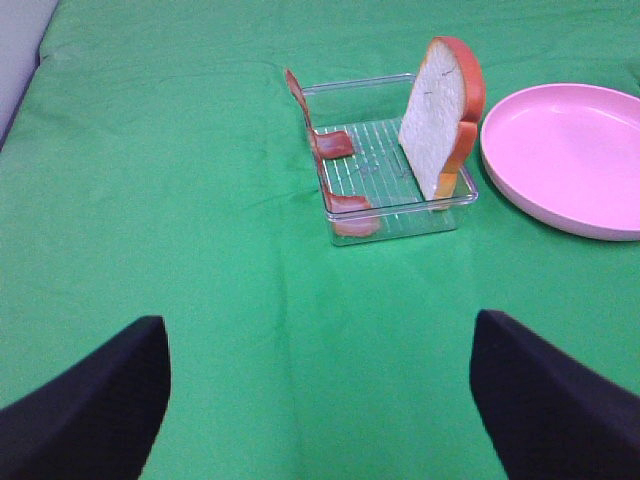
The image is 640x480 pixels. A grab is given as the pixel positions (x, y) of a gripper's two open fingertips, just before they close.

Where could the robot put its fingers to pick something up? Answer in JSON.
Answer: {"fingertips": [[296, 202], [347, 196]]}

